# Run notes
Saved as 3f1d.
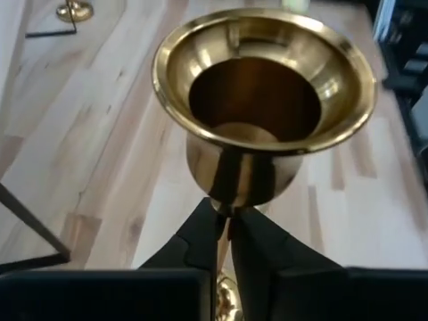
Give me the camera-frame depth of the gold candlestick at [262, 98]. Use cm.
about 9.0 cm

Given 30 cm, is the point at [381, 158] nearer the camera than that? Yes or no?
no

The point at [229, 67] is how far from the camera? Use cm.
about 8.6 cm

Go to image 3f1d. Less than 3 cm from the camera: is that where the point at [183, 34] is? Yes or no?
no

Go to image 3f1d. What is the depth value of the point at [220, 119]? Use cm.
about 9.3 cm

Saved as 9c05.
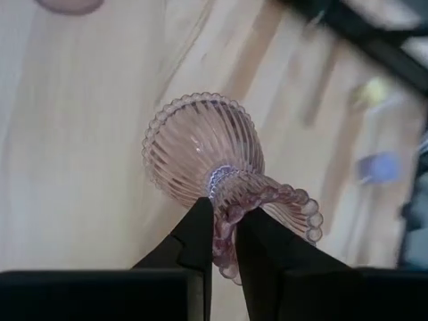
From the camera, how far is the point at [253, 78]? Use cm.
about 51.2 cm

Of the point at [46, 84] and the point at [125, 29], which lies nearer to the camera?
the point at [46, 84]

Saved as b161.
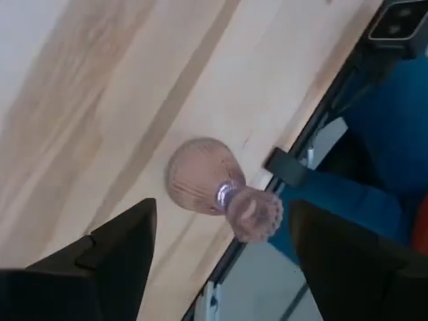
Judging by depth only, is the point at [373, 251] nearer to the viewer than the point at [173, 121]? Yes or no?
yes

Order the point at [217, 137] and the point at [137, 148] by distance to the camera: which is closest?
the point at [137, 148]

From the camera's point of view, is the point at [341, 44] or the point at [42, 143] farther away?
the point at [341, 44]

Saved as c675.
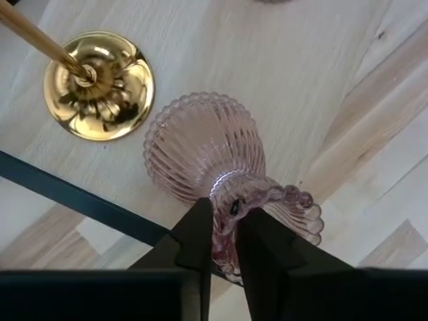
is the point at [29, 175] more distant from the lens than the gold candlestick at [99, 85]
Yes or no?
no

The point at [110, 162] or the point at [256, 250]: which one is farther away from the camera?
the point at [110, 162]

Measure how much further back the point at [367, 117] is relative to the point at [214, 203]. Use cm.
about 27.4 cm

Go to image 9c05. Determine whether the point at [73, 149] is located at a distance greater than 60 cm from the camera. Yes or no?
no

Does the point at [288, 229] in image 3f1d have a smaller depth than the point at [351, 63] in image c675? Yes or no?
no

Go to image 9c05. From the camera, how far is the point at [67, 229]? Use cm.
about 21.9 cm

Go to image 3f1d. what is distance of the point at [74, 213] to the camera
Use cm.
about 31.8 cm

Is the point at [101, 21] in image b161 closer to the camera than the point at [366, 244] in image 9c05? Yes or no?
yes

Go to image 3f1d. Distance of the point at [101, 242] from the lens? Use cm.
about 30.4 cm

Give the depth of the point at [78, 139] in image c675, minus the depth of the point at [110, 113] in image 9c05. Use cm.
-6.7 cm

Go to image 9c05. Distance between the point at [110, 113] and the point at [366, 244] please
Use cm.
about 49.0 cm

